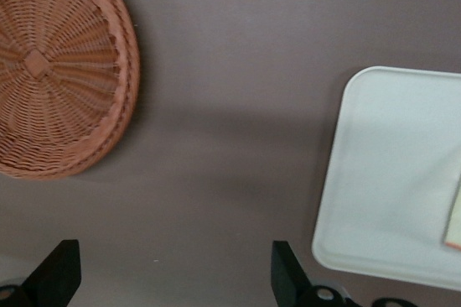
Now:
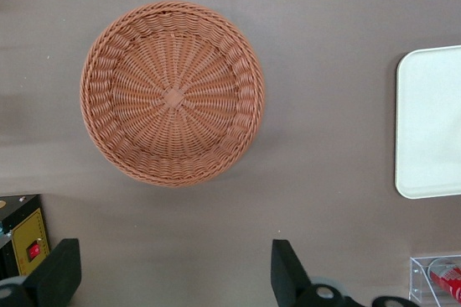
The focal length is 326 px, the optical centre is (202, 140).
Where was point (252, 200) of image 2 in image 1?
[127, 216]
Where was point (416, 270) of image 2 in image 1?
out of view
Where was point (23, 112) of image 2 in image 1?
out of view
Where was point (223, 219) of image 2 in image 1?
[90, 228]
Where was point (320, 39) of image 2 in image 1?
[243, 22]
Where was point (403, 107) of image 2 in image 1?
[344, 144]
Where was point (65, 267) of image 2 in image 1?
on the gripper
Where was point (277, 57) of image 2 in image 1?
[180, 37]
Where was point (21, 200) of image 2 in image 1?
out of view
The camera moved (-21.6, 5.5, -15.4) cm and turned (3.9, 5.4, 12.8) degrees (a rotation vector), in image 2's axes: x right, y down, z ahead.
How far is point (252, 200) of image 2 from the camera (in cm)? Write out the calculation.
Same point in image 1: (127, 216)
Lens distortion: small
Without the rotation = (127, 216) rotated by (-3.9, -5.4, -12.8) degrees = (115, 261)
Parallax in x = 115 - 252 = -137 px
Pixels from centre = 115 - 202 = -87 px
Depth = (focal length × move right - pixels from centre × move ahead) / parallax = (326 × (-21.6) - (-87) × (-15.4)) / (-137) = (-7041.6 - 1339.8) / (-137) = -8381.4 / (-137) = 61.2 cm
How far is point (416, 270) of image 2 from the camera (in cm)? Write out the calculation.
Same point in image 1: out of view, so can't triangulate
Estimated depth ≈ 62.9 cm
